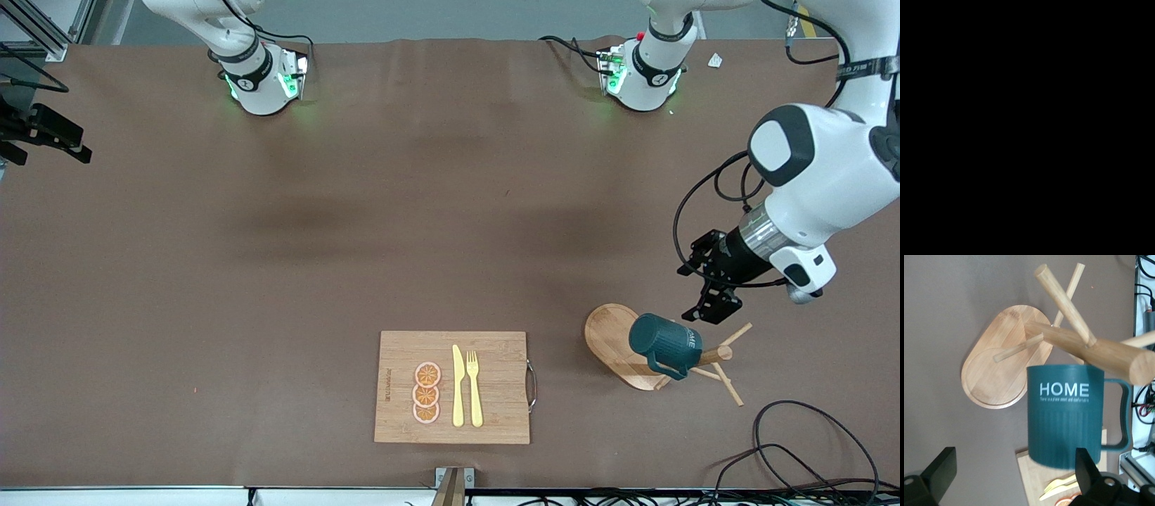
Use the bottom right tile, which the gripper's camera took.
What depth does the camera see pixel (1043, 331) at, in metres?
0.284 metres.
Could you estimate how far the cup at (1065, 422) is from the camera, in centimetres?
18.2 centimetres.
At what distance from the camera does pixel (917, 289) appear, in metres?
0.326 metres.
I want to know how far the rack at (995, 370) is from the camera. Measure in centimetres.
39.9 centimetres.
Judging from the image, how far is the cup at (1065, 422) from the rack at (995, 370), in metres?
0.245 metres.
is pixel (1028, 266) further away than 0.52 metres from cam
No.
